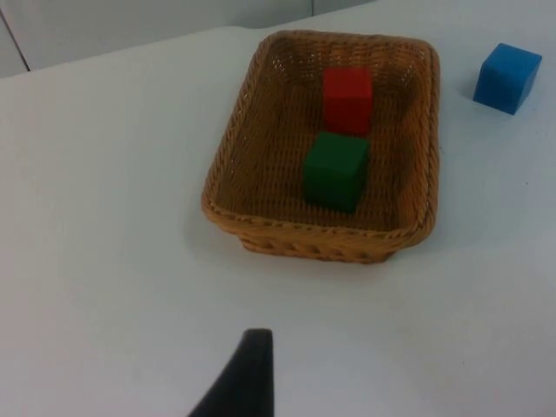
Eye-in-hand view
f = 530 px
Any idea how wide the basket is in inches?
It's about 7.7 inches across.
How wide does the blue cube located at (508,71) measure in inches?
Something like 2.3 inches.
